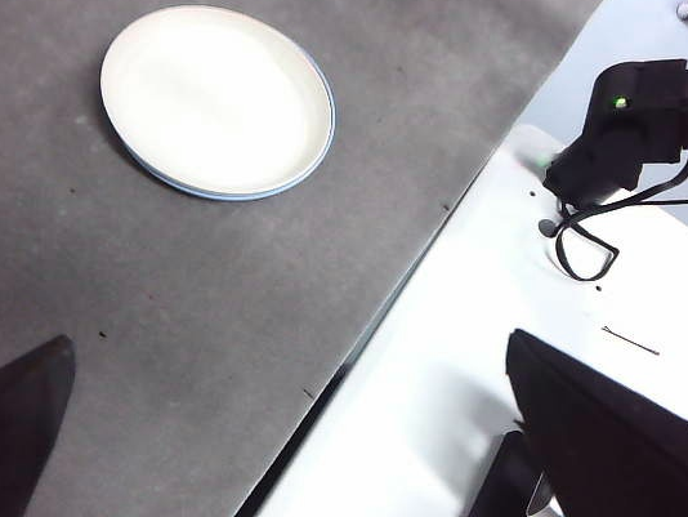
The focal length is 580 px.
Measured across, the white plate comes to 21.3 cm.
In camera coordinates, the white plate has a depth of 54.0 cm.
